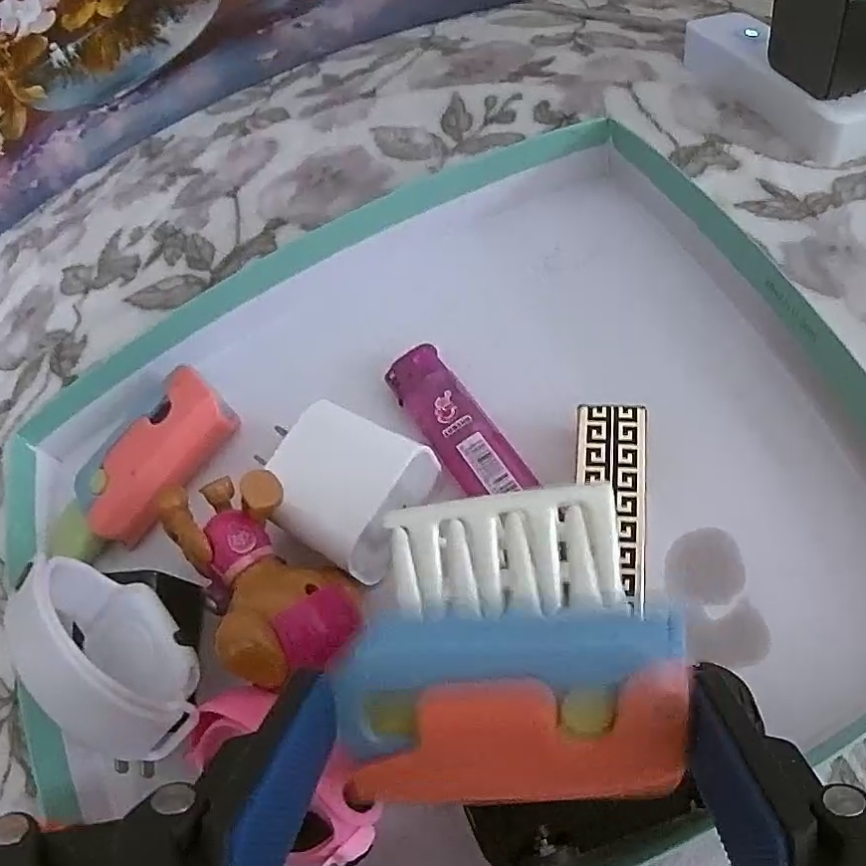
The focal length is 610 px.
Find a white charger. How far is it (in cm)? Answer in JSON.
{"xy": [352, 491], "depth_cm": 16.5}
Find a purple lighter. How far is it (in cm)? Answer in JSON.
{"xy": [462, 431], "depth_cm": 18.3}
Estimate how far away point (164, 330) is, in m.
0.209
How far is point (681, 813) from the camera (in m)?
0.127
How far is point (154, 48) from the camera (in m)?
0.280
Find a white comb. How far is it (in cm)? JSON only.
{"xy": [512, 555], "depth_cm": 12.7}
